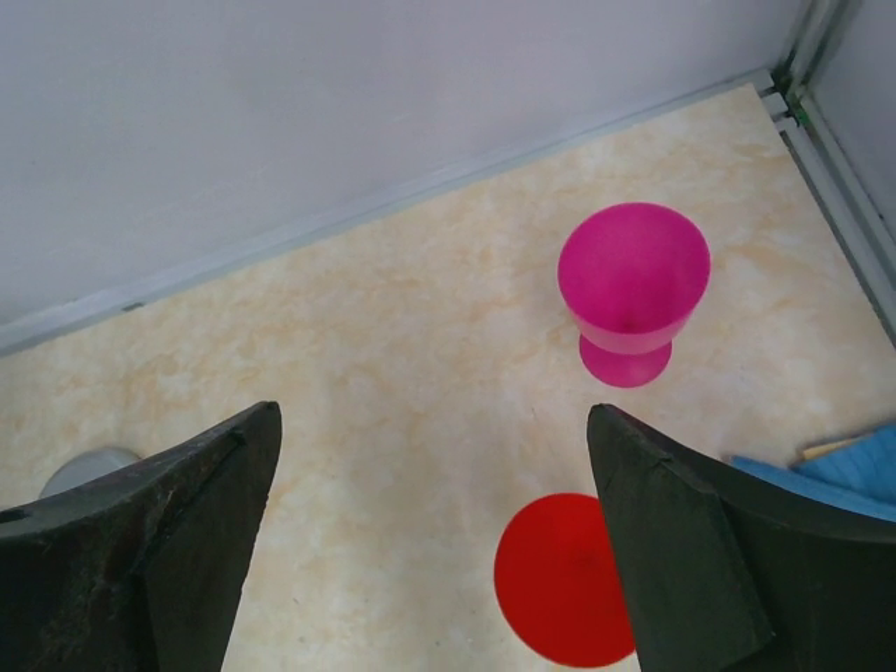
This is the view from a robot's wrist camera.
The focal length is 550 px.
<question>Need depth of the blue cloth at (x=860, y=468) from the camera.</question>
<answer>38.0cm.</answer>
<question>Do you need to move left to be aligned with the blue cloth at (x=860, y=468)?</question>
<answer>No.</answer>
